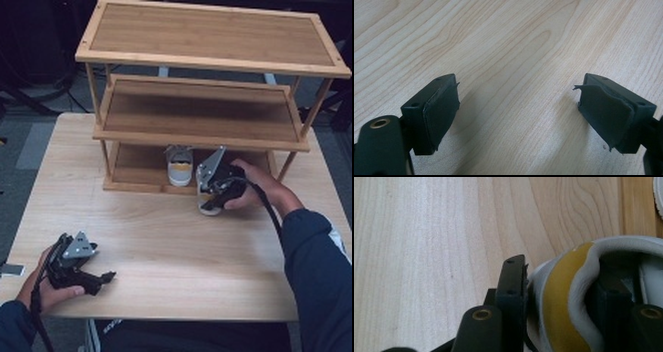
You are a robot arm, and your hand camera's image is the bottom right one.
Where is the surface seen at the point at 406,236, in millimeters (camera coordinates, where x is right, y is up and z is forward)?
(-63, 18, 156)

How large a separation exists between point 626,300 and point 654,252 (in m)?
0.029

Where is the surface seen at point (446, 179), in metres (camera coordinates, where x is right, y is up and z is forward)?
(-0.040, 0.055, 0.159)

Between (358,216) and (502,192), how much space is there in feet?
0.295

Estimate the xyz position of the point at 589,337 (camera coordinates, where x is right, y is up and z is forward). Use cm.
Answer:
(2.5, -2.2, 7.1)

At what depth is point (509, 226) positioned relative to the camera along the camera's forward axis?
0.511 feet

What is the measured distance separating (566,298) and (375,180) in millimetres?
146

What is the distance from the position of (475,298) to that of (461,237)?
0.039 meters

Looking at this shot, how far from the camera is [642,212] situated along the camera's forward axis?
0.486 feet

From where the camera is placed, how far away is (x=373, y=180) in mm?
159

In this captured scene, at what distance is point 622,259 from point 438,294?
10.8cm

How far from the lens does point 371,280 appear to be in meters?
0.153

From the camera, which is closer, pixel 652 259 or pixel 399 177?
pixel 652 259

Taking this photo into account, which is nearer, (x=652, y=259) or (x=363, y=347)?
(x=652, y=259)

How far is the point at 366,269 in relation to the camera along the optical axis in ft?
0.505

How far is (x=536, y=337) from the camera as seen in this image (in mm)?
87

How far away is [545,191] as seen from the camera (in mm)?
158

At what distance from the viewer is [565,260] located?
0.271ft

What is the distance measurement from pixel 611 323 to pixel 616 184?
0.402 feet

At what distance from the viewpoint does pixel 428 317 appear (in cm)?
15.2

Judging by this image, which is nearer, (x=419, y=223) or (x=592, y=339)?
(x=592, y=339)
